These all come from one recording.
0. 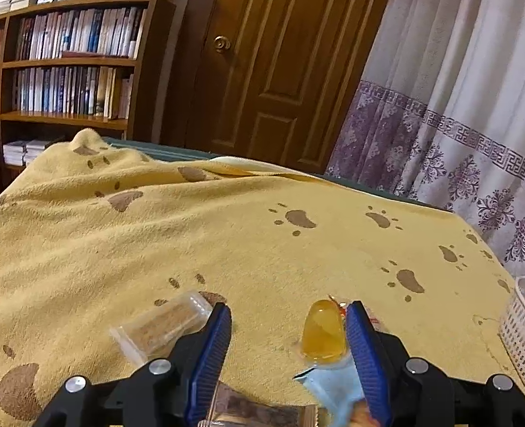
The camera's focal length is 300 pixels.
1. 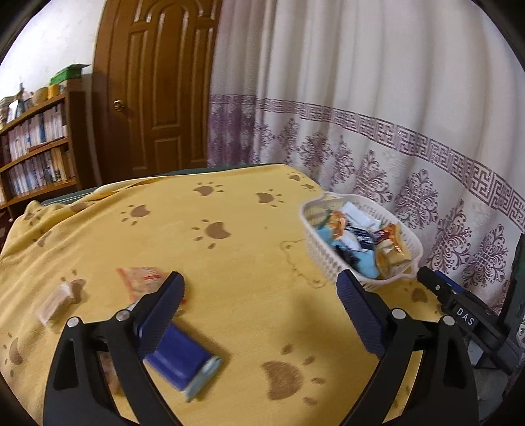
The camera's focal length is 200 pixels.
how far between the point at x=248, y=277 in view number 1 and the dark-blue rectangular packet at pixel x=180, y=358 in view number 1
13.4 cm
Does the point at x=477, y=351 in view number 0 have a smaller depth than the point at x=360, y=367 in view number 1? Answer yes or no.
no
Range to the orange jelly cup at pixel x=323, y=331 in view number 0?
19.7 cm
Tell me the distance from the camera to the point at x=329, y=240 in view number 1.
22.5 cm
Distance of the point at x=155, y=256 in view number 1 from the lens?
25.9 cm
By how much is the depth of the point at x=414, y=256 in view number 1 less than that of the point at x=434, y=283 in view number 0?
11.5 cm
